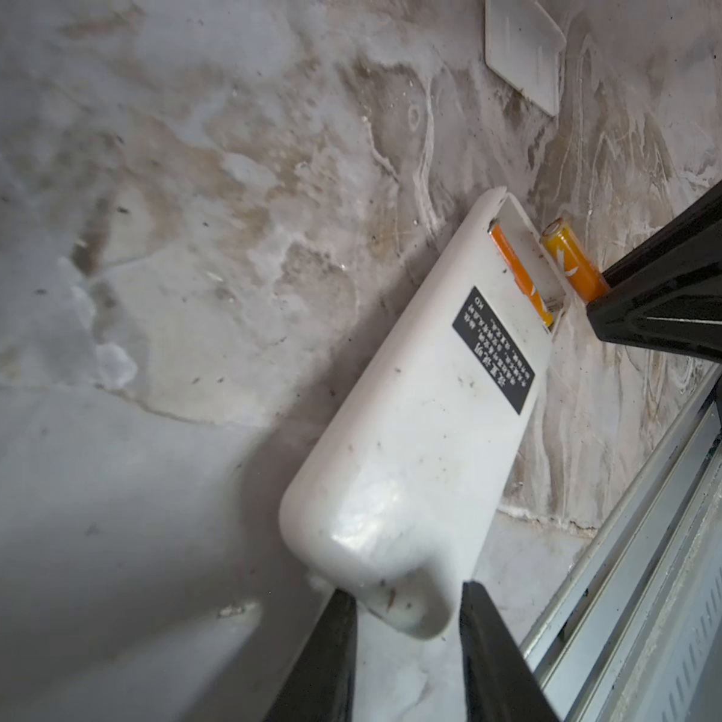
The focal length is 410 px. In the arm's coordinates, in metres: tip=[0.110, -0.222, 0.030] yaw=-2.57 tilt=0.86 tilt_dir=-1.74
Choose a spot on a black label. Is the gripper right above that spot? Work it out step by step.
Black label: at (478, 324)
Spot straight below the gripper: (404, 614)
Gap right in the picture ≈ 0.029 m
Gap up in the picture ≈ 0.068 m
Picture right, in the arm's axes = (cos(yaw), sin(yaw)) = (cos(-2.57), sin(-2.57)) = (-0.841, -0.541)
Picture up, in the arm's axes = (-sin(yaw), cos(yaw)) = (0.541, -0.841)
Move = gap right × picture right + gap up × picture up = 0.029 × (-0.841, -0.541) + 0.068 × (0.541, -0.841) = (0.012, -0.073) m
New position = tip + move = (0.110, -0.222) + (0.012, -0.073) = (0.122, -0.295) m
Length of the move = √(0.012² + (-0.073)²) = 0.074 m
Lined up (within 0.02 m)? 0.074 ≥ 0.02, so no
